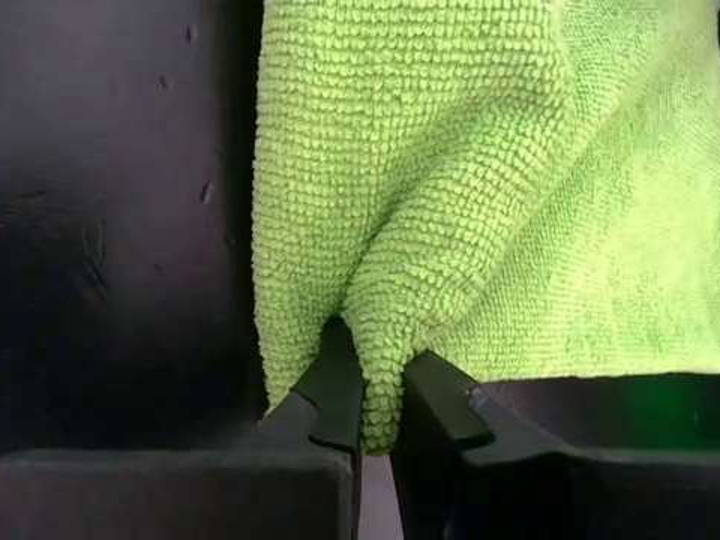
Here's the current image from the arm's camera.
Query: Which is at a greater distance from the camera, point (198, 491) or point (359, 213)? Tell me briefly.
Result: Between point (198, 491) and point (359, 213), the more distant from the lens is point (359, 213).
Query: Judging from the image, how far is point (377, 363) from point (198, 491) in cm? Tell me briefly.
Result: The distance from point (377, 363) to point (198, 491) is 5.7 cm.
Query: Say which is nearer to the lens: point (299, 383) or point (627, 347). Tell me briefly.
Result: Out of point (299, 383) and point (627, 347), closest to the camera is point (299, 383).
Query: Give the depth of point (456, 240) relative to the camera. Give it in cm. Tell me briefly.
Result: Point (456, 240) lies at roughly 9.9 cm from the camera.
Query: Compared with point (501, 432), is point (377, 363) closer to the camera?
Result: No.
